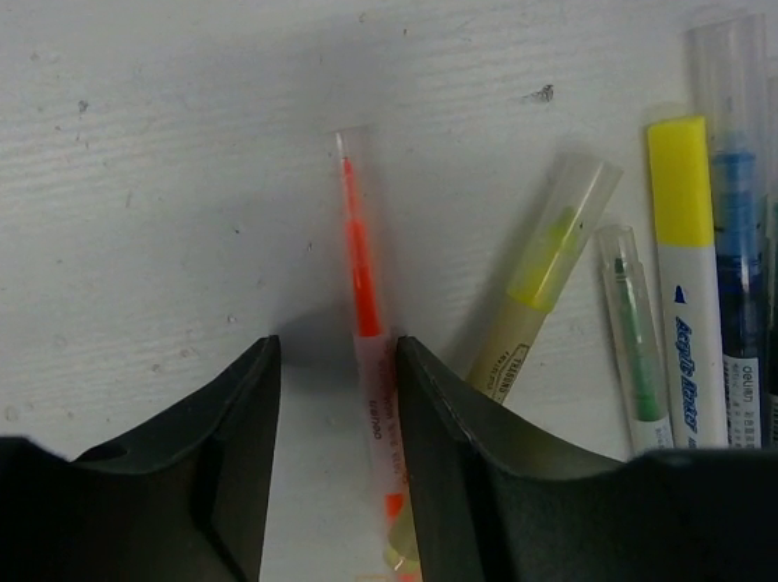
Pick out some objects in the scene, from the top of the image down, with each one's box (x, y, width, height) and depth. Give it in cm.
blue pen: [689, 14, 82, 434]; 12.7 cm
red pen: [335, 128, 71, 398]; 14.8 cm
yellow highlighter pen: [386, 154, 236, 417]; 13.8 cm
green pen: [596, 226, 77, 228]; 14.5 cm

